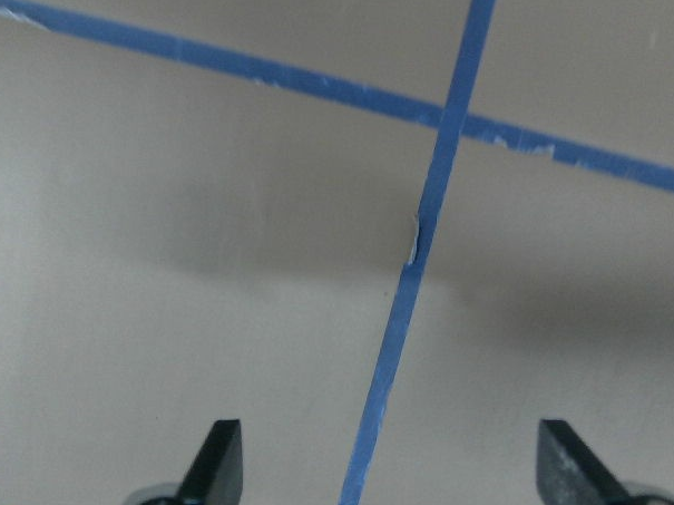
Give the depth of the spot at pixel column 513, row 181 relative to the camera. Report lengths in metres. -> 0.245 metres.
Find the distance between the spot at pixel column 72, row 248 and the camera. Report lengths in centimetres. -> 25.4 centimetres.
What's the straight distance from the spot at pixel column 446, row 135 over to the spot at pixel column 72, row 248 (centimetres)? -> 18.8 centimetres.
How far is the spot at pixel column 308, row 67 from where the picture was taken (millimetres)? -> 238 millimetres.
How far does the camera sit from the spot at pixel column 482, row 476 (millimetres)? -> 273 millimetres.
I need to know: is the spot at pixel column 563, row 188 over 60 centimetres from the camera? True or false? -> False.
